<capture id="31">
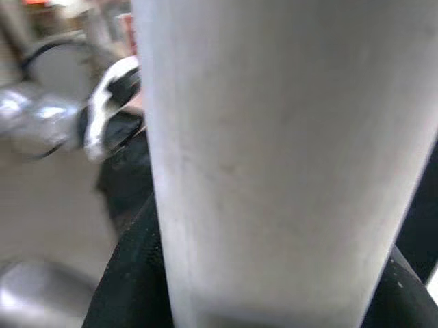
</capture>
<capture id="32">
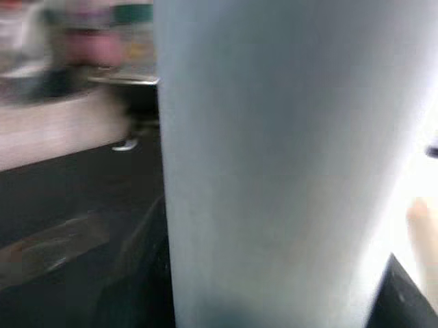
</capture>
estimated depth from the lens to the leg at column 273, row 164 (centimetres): 5
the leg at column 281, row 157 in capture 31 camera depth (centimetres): 5
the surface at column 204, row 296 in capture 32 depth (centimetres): 6
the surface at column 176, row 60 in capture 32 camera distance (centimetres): 5
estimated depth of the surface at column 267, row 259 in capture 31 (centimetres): 5
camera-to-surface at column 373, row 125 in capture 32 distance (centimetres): 5
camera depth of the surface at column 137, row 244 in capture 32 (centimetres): 6
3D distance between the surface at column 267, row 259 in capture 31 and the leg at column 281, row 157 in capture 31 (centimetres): 2
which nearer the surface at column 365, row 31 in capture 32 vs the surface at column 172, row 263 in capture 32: surface at column 365, row 31 in capture 32
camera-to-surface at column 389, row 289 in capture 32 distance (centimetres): 6
